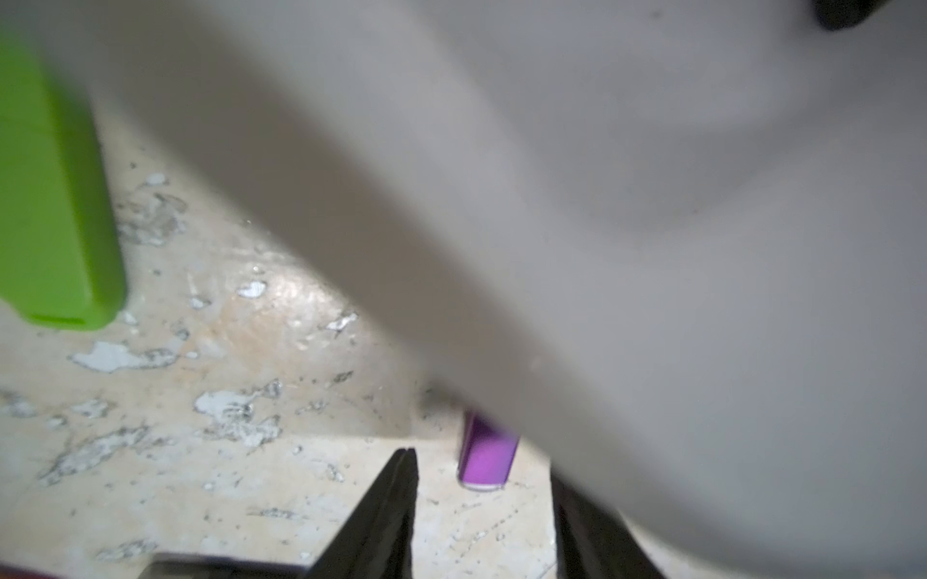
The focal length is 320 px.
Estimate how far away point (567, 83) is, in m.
0.07
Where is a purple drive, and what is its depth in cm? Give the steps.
Pixel: (487, 451)
Edge pixels: (461, 448), (513, 455)
Span in the image = sqrt((513 - 461)**2 + (455 - 448)**2) = 52 px
Actual span ~ 1.7 cm
Distance = focal length * actual span / span in the image = 320 * 1.7 / 52 = 10.5 cm
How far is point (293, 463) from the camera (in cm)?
10.4
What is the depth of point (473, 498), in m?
0.12
